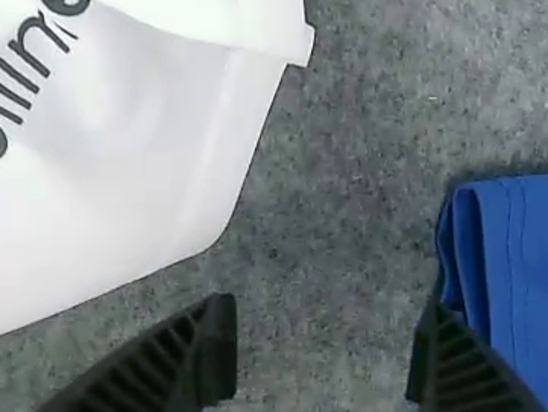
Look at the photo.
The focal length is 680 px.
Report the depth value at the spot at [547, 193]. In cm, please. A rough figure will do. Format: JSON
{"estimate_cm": 23}
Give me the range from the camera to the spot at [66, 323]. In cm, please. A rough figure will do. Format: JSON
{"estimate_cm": 19}
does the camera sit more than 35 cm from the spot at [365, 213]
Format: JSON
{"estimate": false}
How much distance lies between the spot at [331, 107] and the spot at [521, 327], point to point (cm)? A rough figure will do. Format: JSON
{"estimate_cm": 10}
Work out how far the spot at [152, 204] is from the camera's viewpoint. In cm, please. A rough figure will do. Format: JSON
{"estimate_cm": 19}
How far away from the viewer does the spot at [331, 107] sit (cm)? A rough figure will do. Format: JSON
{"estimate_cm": 22}
